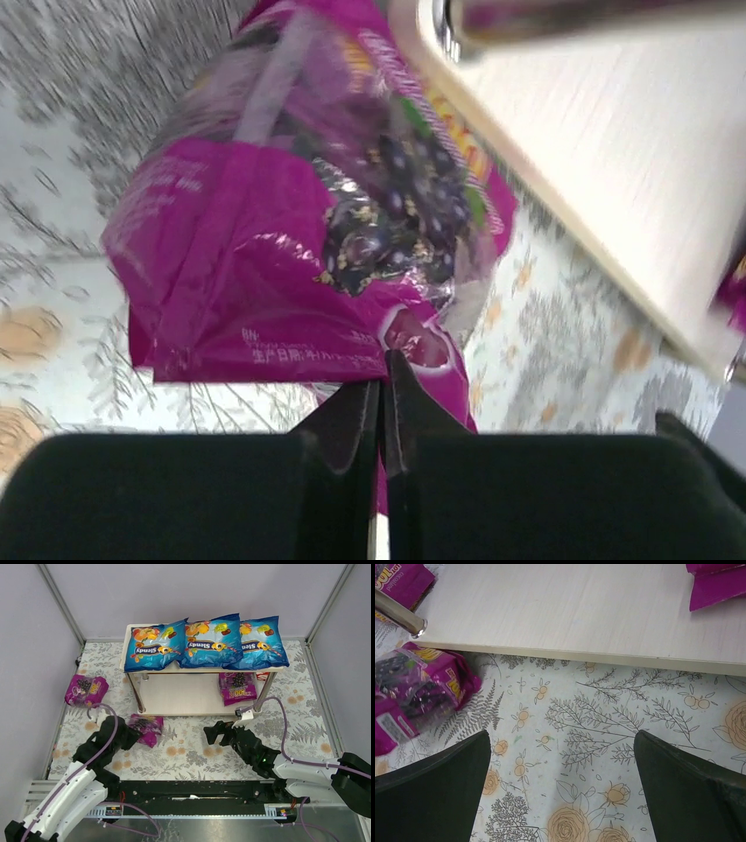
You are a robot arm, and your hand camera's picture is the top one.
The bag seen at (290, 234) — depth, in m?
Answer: Approximately 0.109 m.
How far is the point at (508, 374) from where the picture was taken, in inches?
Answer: Its depth is about 13.8 in.
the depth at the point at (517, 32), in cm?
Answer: The depth is 14.7 cm.
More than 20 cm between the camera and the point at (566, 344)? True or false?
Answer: true
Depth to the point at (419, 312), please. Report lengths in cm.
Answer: The depth is 13.6 cm.
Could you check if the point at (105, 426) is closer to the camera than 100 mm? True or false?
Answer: false
